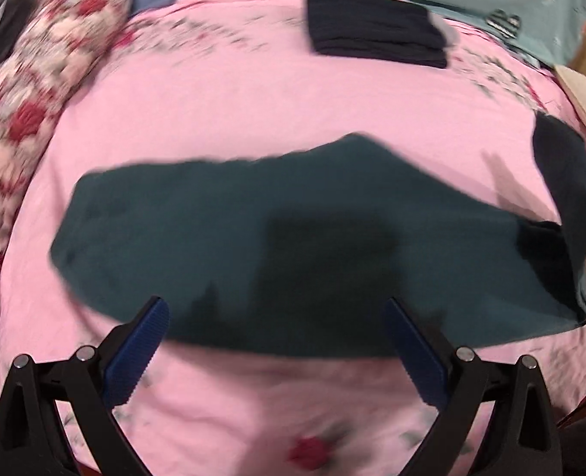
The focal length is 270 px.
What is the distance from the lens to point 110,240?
0.175 meters

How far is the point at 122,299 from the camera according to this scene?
166 millimetres

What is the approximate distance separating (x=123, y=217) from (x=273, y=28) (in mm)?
383

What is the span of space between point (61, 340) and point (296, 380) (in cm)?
21.2

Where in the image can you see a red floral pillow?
(16, 113)

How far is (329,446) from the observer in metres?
0.141

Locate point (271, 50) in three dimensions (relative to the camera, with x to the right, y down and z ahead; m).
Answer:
(-0.026, -0.270, 0.313)

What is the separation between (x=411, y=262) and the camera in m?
0.192

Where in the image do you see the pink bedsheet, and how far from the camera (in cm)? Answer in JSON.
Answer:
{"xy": [230, 113], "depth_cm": 26.2}

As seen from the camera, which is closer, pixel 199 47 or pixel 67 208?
pixel 67 208

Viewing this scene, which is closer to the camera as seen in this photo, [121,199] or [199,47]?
[121,199]

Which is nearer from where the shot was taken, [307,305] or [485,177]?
[307,305]

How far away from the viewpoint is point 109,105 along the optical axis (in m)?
0.269

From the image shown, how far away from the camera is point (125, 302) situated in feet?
0.543

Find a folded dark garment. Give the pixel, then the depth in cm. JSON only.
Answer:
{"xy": [377, 31], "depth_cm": 28.6}

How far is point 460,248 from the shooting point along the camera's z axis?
195 millimetres

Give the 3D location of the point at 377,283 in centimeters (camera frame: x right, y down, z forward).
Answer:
(6.2, 3.4, 18.7)

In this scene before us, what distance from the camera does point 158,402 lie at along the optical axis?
0.489ft

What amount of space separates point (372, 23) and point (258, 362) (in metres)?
0.448

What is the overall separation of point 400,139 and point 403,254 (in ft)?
0.449
